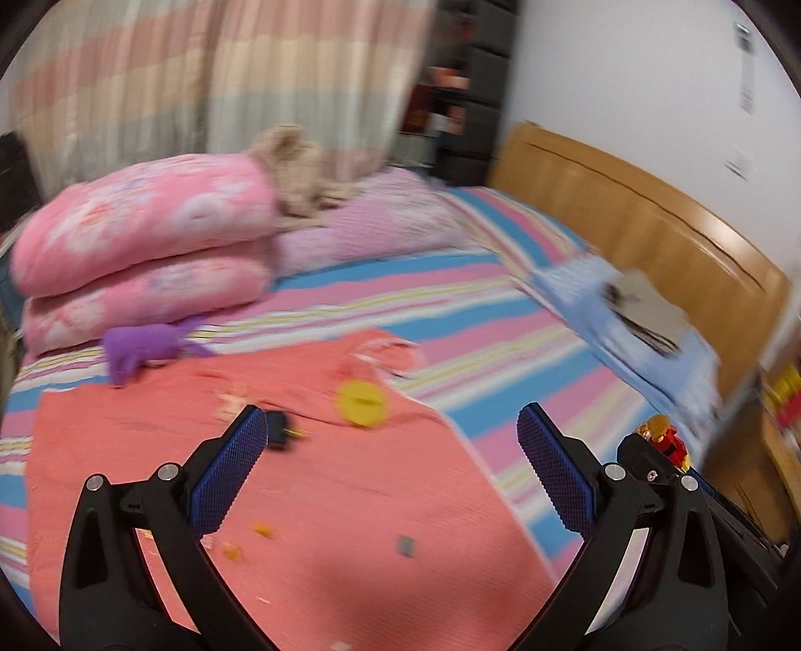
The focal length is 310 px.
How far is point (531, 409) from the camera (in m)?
0.10
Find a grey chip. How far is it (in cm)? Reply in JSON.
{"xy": [407, 546], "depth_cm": 31.6}
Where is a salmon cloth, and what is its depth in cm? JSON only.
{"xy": [351, 501], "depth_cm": 35.8}
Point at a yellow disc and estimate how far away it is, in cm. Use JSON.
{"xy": [362, 403], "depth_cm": 45.7}
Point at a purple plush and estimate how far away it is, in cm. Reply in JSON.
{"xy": [143, 348], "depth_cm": 41.6}
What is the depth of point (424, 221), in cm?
88.0
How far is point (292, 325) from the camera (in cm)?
61.4
